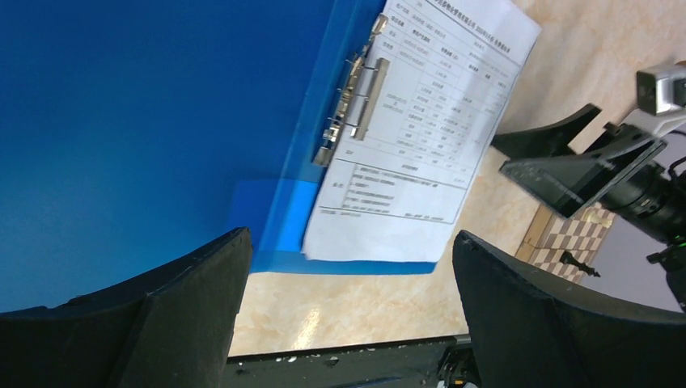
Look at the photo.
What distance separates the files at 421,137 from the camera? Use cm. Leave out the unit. 36.5
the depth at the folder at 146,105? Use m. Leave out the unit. 0.225
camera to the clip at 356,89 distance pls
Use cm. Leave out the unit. 30.0
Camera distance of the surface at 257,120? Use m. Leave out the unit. 0.268
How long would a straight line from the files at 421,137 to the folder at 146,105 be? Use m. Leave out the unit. 0.250
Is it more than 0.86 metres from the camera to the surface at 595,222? No.
